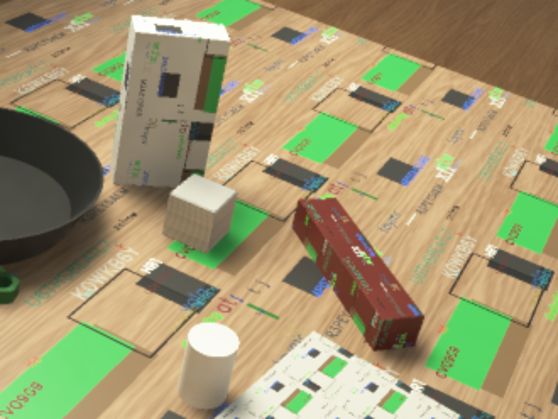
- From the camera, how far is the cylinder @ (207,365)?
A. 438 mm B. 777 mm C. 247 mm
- B
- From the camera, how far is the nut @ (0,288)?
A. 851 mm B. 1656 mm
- A
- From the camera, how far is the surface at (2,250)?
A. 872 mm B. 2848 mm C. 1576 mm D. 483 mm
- A
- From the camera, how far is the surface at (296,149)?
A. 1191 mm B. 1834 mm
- A
